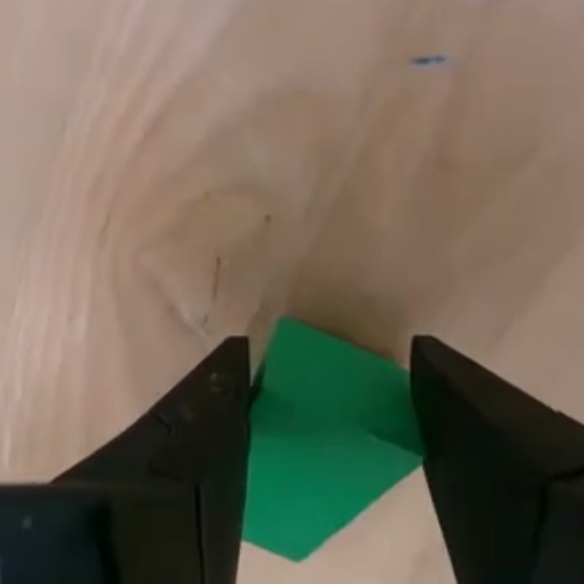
- Tell me the sideways offset of the green block located at (318, 434) relative to the end effector.
- left: 0.002 meters
- Range to the green block located at (318, 434)?
(1) 0.094 meters
(2) 0.188 meters
(3) 0.047 meters
- (1)
